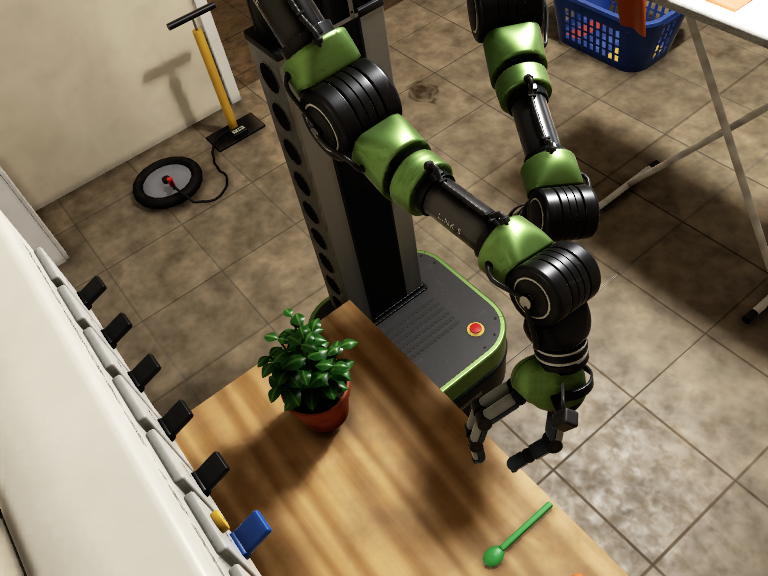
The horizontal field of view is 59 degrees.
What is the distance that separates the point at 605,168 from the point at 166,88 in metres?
1.844

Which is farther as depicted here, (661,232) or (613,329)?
(661,232)

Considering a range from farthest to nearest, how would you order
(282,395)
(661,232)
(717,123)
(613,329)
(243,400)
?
(717,123)
(661,232)
(613,329)
(243,400)
(282,395)

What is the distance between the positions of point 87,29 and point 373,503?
2265 millimetres

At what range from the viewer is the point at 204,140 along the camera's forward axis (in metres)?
2.977

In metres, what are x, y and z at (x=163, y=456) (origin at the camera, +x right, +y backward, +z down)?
(-0.135, -0.413, 0.104)

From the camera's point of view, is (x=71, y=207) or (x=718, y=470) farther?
(x=71, y=207)

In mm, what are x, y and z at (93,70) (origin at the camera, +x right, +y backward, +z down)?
(-1141, -2644, -854)

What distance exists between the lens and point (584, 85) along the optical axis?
2866mm

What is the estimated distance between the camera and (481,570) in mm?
983

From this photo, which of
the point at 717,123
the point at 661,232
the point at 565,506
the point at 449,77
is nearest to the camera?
the point at 565,506

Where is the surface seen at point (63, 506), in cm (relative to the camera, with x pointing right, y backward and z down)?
(-16.5, -34.7, 11.3)

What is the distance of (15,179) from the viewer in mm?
2701

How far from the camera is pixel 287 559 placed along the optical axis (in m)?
1.030

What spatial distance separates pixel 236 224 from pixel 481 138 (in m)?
1.044

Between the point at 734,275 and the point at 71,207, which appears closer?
the point at 734,275

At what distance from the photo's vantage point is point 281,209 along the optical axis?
2.641m

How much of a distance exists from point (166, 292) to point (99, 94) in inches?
35.85

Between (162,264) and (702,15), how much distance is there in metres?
1.934

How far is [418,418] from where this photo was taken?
114.7cm

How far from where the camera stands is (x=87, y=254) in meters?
2.629

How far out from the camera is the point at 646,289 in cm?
218.5

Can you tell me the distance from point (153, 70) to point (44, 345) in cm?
266.8
